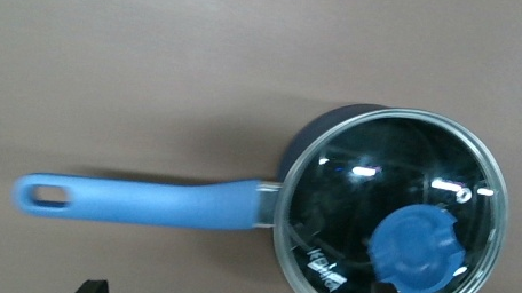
<question>To crop the lid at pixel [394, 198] out of this picture while leaving the handle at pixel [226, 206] in, which edge, left or right, should the crop come from?</question>
<answer>Right</answer>
<question>To wedge a folded napkin into the gap between the handle and the lid, which side of the lid should it go against, from the camera's view: left or right?</question>
<answer>Left</answer>
